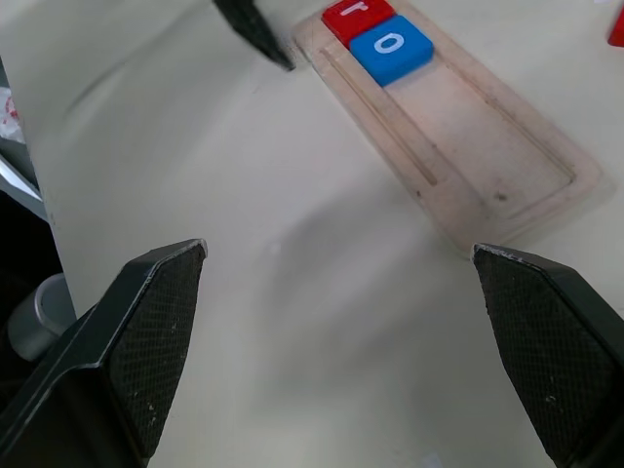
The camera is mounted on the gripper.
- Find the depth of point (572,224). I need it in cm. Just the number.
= 13.1
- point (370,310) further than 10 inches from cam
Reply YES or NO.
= NO
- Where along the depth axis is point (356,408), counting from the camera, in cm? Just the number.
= 12.6
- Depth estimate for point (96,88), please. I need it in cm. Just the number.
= 26.7
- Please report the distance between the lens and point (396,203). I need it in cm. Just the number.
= 15.7
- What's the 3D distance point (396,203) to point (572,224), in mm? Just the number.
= 62
